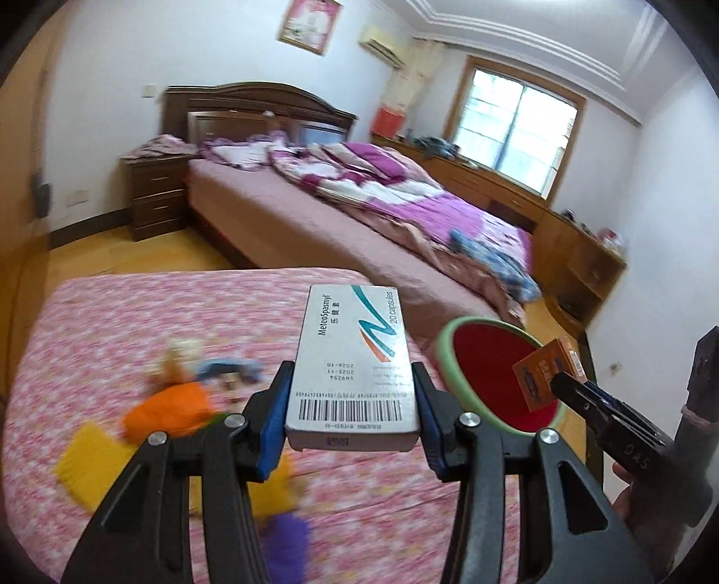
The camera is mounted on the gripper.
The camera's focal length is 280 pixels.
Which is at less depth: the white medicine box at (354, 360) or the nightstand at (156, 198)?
the white medicine box

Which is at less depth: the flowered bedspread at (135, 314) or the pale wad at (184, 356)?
the pale wad

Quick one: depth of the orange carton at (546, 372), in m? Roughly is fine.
around 0.18 meters

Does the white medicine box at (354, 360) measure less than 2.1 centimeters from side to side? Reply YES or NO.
NO

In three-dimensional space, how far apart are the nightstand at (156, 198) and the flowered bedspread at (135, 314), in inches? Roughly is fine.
around 60 inches

